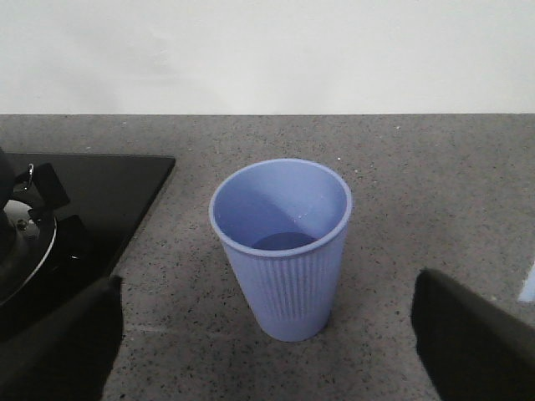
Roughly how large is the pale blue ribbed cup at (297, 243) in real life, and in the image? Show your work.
Physical size: about 11.2 cm
Edges: (260, 163), (330, 313)
Size in the image = sqrt((330 - 260)^2 + (313 - 163)^2) = 166 px
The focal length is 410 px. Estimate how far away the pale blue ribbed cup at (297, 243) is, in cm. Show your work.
Depth = focal length * physical size / size in the image = 410 * 11.2 / 166 = 27.7 cm
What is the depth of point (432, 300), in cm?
9.7
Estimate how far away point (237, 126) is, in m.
0.507
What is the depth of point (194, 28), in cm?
46.9
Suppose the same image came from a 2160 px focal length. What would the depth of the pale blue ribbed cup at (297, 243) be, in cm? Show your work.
Depth = focal length * physical size / size in the image = 2160 * 11.2 / 166 = 145.7 cm
